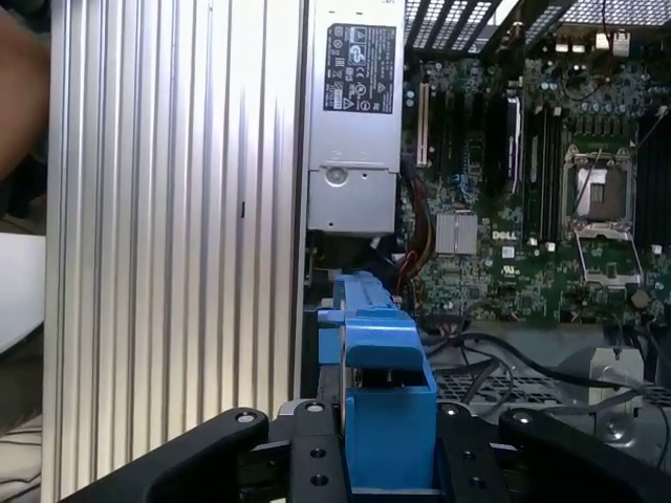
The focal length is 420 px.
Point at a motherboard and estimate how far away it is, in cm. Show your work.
Position in the image: (553, 233)
Opposite edges: (536, 59), (536, 321)
Apparent size = 321 − 59 = 262 px
Physical size ≈ 29.0 cm
Distance = focal length × physical size ÷ apparent size = 420 × 29.0 ÷ 262 = 46.5 cm
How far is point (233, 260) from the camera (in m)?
0.480
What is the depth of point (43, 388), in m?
0.477
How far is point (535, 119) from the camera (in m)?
0.450
